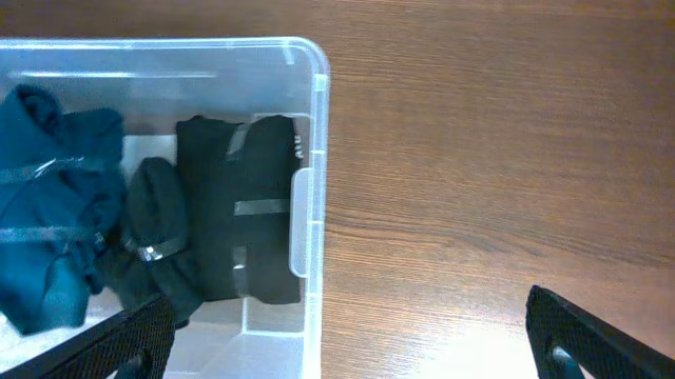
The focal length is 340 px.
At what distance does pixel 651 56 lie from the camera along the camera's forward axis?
386 mm

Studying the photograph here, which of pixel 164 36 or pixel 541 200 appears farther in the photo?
pixel 164 36

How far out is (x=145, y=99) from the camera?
13.84 inches

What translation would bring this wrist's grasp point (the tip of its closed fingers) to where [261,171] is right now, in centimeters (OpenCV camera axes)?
(-6.8, -5.1, 22.2)

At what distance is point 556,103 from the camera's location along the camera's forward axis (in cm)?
38.5

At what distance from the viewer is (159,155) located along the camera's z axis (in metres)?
0.395

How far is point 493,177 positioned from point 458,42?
0.163m

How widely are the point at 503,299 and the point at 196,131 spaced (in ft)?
1.194

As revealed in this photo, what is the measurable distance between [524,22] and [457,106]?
132 millimetres

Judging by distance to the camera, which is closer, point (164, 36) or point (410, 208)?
point (410, 208)

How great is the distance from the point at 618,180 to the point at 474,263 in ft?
0.605

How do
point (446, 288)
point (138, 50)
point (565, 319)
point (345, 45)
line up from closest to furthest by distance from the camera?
point (565, 319) → point (138, 50) → point (446, 288) → point (345, 45)

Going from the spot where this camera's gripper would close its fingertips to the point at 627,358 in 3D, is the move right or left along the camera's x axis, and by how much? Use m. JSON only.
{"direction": "right", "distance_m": 0.051}

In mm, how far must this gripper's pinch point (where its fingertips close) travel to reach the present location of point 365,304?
291

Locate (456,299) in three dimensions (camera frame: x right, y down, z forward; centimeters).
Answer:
(13.0, 11.9, 36.5)

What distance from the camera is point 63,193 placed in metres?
0.315

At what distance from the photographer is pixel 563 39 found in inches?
15.47

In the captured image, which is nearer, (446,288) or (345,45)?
(446,288)

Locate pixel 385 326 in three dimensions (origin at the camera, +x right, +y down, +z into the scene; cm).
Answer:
(5.5, 14.9, 36.5)

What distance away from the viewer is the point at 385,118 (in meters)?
0.391

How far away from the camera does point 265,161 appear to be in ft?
1.043

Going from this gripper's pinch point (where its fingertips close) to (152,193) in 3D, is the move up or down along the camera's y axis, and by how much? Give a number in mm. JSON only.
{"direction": "up", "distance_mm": 30}

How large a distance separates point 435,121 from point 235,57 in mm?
226

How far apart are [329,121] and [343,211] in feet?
0.343

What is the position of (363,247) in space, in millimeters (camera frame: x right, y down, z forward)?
(32, 66, 376)

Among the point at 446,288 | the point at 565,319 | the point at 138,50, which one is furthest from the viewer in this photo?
the point at 446,288

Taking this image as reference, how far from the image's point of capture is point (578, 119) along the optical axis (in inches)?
15.01
